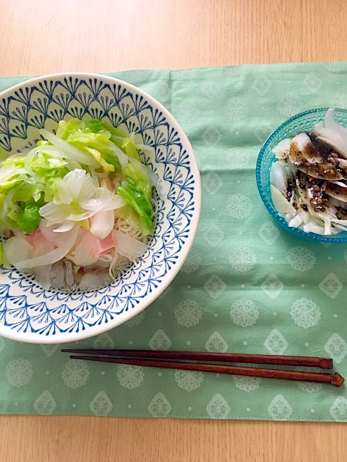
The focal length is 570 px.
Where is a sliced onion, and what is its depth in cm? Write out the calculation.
Position in the image: (52, 254)
Endpoints: (18, 268), (78, 231)
Size in the image = √((78 − 18)² + (268 − 231)²) = 70 px
Actual size ≈ 5.6 cm
Depth = focal length × actual size ÷ size in the image = 570 × 5.6 ÷ 70 = 45.6 cm
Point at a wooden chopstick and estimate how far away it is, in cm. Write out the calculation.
Position in the image: (214, 358)
Endpoints: (61, 350), (331, 362)
Size in the image = √((331 − 61)² + (362 − 350)²) = 270 px
Actual size ≈ 22.2 cm
Depth = focal length × actual size ÷ size in the image = 570 × 22.2 ÷ 270 = 46.9 cm
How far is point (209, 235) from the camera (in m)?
0.499
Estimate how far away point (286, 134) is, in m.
0.506
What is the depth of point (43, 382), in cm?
47.0
